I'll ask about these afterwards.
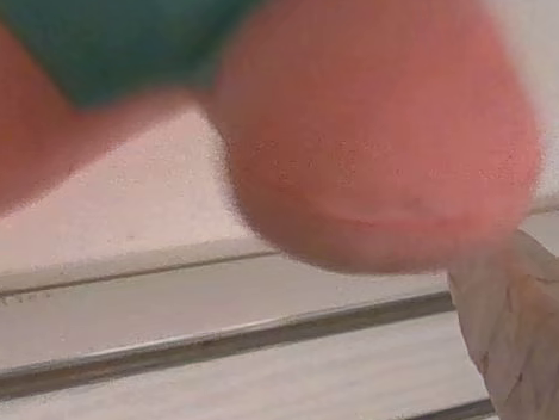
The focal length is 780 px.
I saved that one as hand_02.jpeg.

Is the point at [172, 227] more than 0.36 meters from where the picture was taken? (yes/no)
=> No.
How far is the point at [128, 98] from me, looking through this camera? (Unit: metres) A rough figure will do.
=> 0.14 meters.
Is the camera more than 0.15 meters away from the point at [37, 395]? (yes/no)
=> Yes.
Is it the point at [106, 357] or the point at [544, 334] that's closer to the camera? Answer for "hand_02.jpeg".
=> The point at [544, 334].
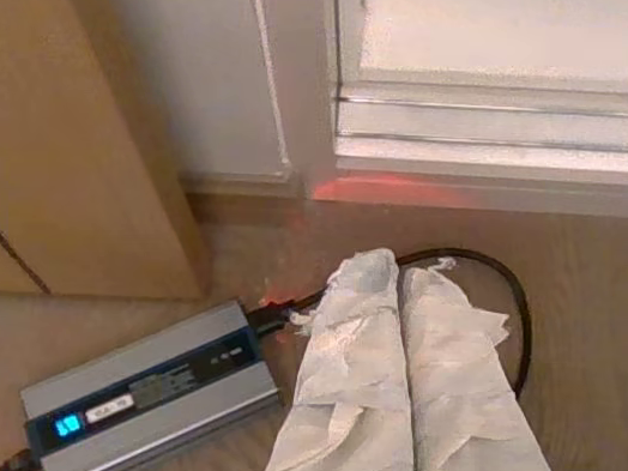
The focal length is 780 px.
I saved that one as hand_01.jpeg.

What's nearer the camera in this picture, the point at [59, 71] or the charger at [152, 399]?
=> The point at [59, 71].
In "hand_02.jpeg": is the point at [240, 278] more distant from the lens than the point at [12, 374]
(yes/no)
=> Yes.
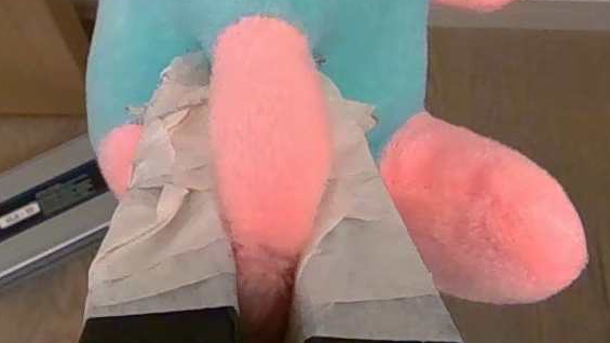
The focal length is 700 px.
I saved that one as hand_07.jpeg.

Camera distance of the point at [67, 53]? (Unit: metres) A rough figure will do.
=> 0.63 meters.
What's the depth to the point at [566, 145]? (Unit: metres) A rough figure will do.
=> 0.82 meters.
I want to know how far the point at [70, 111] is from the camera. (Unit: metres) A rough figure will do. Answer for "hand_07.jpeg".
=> 0.77 meters.
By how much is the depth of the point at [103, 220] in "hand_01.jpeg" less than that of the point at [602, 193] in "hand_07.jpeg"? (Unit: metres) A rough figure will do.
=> 0.14 meters.
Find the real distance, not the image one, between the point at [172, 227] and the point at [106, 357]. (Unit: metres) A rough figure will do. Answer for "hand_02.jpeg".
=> 0.04 meters.
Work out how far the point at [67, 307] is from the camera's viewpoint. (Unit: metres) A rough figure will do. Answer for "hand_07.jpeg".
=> 0.73 meters.
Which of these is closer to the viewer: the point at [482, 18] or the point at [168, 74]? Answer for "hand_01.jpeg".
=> The point at [168, 74].
